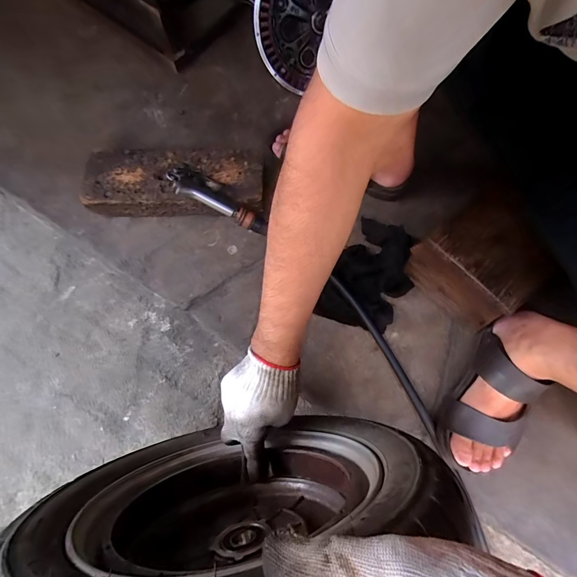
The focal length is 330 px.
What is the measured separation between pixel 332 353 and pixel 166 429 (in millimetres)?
287

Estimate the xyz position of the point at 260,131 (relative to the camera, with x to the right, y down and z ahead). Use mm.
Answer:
(-55, -308, 644)

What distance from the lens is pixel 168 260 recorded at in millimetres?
555

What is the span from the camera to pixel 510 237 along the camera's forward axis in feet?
1.518

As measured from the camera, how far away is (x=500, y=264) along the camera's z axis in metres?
0.452

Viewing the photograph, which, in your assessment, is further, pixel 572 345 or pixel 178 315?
pixel 178 315

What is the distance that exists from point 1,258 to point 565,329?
34.35 inches

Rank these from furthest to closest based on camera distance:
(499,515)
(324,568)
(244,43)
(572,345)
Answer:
(244,43) → (499,515) → (572,345) → (324,568)

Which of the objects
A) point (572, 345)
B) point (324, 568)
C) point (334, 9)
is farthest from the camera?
point (572, 345)

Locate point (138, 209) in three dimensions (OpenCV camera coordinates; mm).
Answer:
(-251, -133, 550)

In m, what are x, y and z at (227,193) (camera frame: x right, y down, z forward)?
(-0.098, -0.153, 0.531)

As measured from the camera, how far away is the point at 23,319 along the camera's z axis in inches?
21.97

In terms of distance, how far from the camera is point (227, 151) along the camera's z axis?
55.8cm

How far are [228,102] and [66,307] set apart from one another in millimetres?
499

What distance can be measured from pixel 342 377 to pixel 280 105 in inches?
21.28

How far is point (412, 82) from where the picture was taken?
0.205m

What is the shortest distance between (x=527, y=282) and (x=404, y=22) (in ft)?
1.277

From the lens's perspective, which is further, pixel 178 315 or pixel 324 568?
pixel 178 315

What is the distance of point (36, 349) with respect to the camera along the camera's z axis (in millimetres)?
547

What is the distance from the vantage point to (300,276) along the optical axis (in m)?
0.310

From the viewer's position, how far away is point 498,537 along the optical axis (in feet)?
1.553

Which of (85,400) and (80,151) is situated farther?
(80,151)

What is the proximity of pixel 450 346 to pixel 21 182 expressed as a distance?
805mm
